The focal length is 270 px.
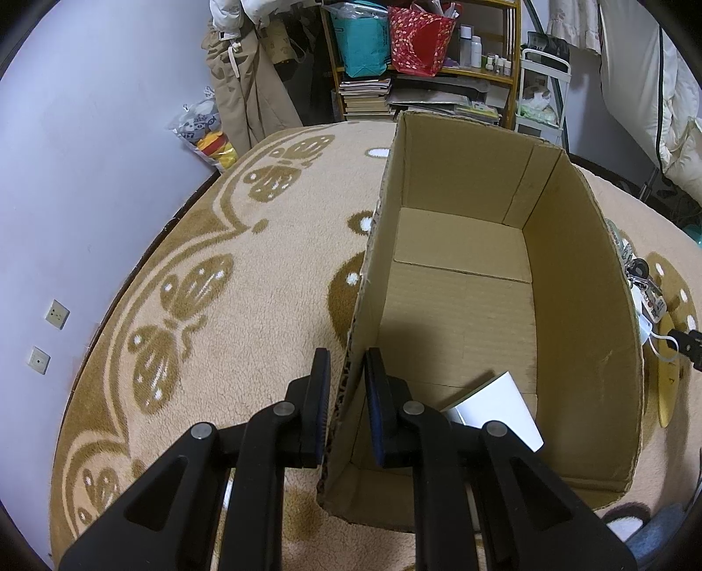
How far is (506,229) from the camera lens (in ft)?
0.773

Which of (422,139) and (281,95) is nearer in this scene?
(422,139)

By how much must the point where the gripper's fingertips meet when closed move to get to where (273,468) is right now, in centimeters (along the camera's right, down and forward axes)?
(-1.8, 0.9, -7.7)

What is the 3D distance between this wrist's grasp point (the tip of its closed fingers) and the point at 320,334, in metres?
0.086

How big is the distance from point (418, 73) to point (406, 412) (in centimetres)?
96.9

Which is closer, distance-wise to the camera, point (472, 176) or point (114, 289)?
point (472, 176)

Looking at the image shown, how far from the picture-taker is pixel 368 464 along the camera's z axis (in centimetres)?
15.2

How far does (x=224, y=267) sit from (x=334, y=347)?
158mm

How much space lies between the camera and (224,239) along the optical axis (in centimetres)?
30.5

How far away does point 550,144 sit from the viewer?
0.485ft

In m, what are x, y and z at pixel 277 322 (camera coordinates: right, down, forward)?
(-0.059, 0.030, 0.226)

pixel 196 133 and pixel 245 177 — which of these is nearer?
pixel 245 177

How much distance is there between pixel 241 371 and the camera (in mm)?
206

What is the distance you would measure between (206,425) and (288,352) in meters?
0.144

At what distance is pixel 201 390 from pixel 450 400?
0.203 meters

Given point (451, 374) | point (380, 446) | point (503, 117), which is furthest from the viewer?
point (503, 117)

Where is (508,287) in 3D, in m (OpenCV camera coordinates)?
(0.141, 0.000, 0.206)

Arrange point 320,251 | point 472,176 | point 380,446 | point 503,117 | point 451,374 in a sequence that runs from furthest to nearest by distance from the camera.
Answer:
point 503,117, point 320,251, point 472,176, point 451,374, point 380,446

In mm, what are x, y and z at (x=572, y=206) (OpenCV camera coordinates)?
(166, -59, 141)

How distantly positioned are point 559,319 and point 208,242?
0.376 meters

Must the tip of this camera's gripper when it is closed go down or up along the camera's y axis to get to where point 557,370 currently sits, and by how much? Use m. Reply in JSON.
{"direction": "down", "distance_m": 0.023}

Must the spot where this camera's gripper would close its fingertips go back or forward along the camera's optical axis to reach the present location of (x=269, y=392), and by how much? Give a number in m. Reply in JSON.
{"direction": "forward", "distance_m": 0.062}

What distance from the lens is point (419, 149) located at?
194 millimetres

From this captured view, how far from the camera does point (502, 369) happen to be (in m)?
0.173

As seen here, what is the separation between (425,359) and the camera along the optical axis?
0.186 metres

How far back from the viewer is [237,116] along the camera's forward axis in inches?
32.35

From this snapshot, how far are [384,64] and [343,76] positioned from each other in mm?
170
